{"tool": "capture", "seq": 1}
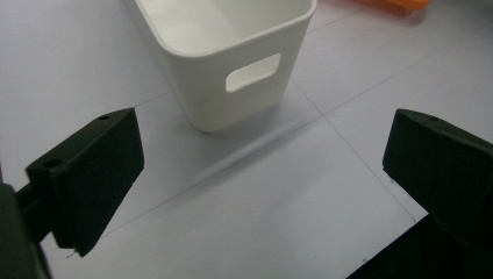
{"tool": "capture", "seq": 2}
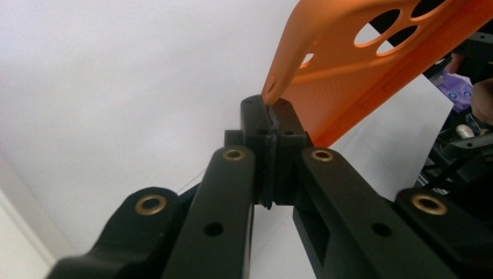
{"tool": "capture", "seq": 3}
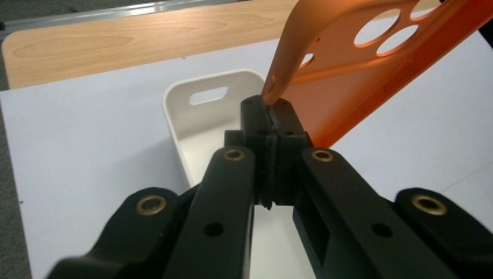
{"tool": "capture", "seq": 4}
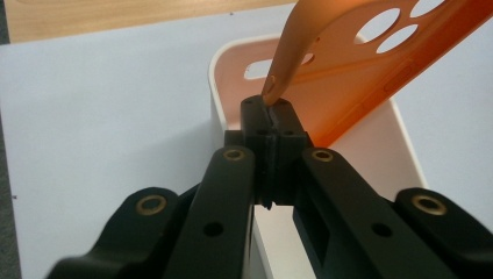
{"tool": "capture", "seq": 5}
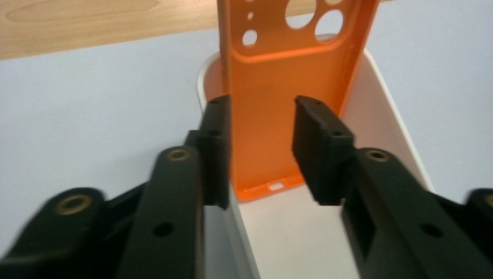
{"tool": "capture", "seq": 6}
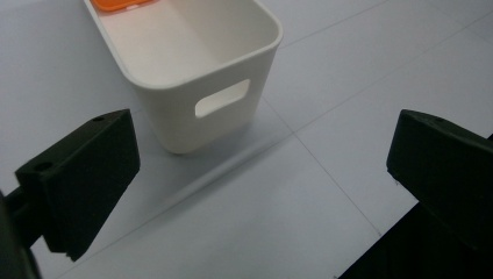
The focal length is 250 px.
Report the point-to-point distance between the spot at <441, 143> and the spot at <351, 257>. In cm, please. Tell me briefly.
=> Estimated: 14.3 centimeters.
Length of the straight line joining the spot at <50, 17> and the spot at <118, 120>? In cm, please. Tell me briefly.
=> My estimate is 28.7 centimeters.
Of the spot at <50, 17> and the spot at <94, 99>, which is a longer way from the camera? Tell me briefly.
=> The spot at <50, 17> is more distant.
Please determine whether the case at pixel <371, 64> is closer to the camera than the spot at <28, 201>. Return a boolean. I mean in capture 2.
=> True
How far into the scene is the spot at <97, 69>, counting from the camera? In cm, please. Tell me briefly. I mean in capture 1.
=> 24.2 centimeters or so.
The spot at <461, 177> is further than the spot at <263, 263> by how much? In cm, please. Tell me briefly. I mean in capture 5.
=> The spot at <461, 177> is 5.2 centimeters farther back.
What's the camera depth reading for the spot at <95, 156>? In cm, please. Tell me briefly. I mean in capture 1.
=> Maybe 6.6 centimeters.
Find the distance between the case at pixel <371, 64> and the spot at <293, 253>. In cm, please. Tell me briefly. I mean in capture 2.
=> That's roughly 19.5 centimeters.
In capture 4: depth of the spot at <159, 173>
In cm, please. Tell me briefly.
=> It's roughly 19.7 centimeters from the lens.
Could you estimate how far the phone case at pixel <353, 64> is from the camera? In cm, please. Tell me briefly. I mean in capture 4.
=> The depth is 11.6 centimeters.
